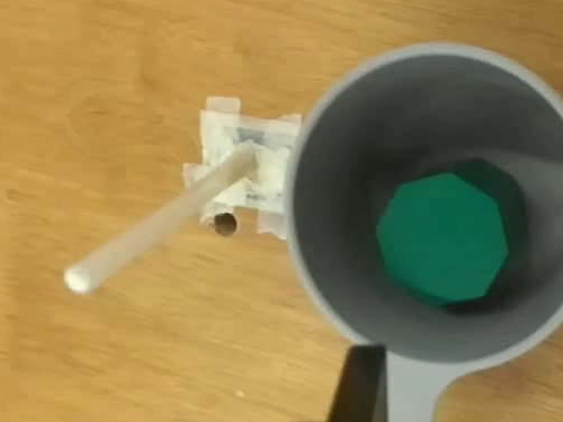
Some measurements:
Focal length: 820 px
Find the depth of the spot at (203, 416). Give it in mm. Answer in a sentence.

The distance from the camera to the spot at (203, 416) is 319 mm.

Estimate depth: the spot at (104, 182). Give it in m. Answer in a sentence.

Seen from the camera, the spot at (104, 182) lies at a depth of 0.319 m.

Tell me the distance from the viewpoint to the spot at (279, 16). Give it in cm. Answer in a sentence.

Looking through the camera, the spot at (279, 16) is about 28.0 cm away.

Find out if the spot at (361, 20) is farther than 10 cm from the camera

yes

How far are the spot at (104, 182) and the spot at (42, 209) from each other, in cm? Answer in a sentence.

The distance from the spot at (104, 182) to the spot at (42, 209) is 2.9 cm.

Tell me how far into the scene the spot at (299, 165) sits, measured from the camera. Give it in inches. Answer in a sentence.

The distance from the camera to the spot at (299, 165) is 8.8 in.

